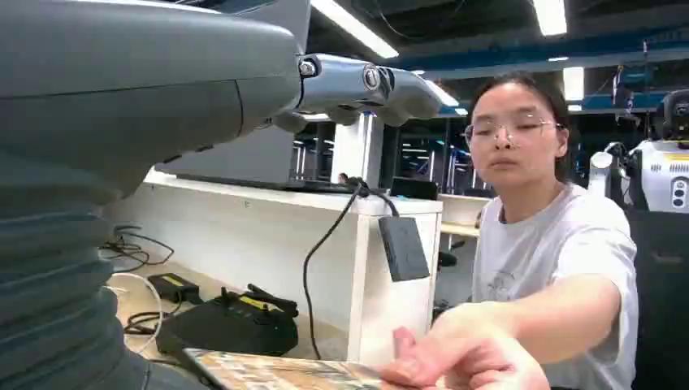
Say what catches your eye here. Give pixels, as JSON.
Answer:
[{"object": "card", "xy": [276, 372]}]

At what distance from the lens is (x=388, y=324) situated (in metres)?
0.43

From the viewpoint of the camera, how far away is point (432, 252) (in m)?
0.50
